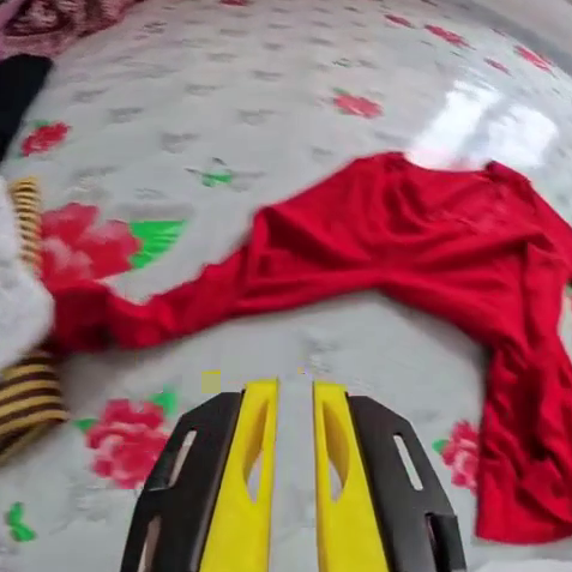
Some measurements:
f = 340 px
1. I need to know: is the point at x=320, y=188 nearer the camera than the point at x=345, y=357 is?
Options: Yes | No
No
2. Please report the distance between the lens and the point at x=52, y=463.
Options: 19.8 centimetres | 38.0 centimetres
19.8 centimetres
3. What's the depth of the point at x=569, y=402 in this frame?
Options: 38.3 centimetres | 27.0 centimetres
27.0 centimetres
